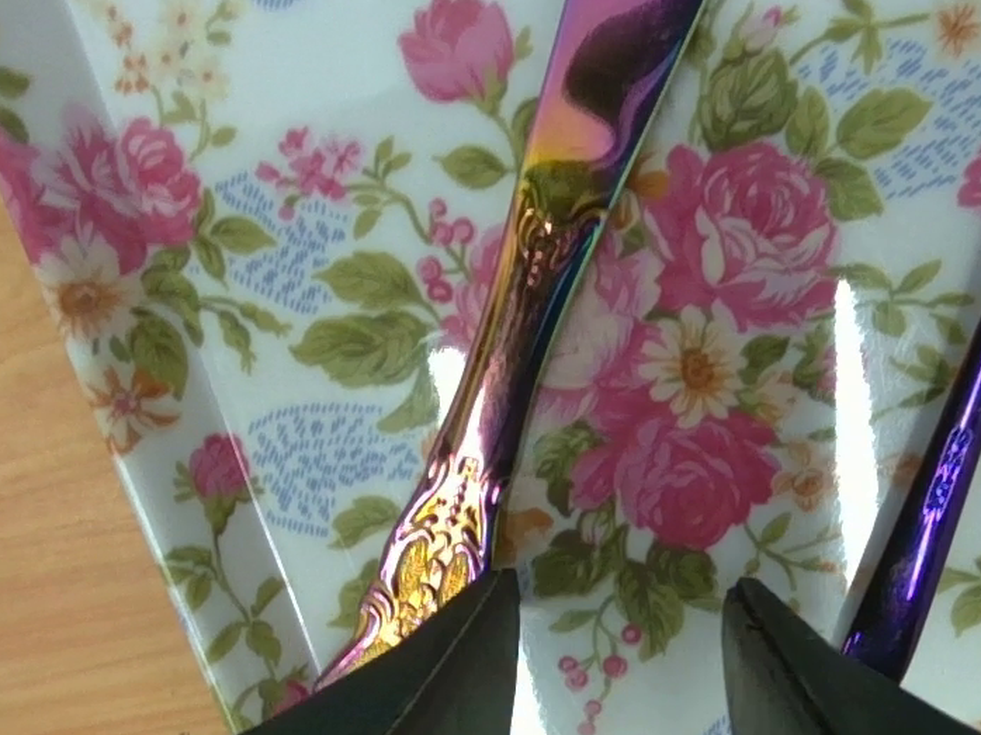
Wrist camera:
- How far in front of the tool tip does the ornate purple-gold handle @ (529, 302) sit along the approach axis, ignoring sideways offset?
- 2.8 centimetres
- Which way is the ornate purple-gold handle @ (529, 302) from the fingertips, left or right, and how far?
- 1.4 centimetres left
